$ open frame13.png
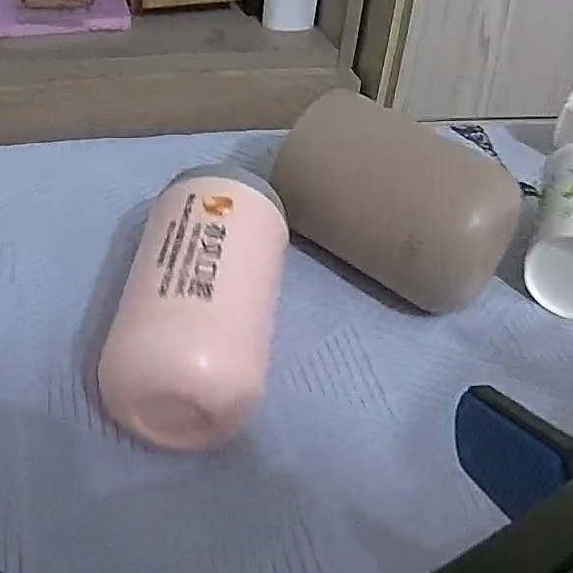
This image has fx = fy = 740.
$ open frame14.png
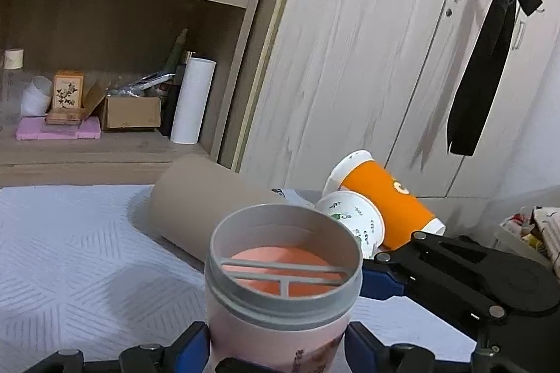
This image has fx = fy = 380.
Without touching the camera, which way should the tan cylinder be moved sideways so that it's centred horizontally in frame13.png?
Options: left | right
left
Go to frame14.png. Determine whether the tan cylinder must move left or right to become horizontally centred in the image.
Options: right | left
right
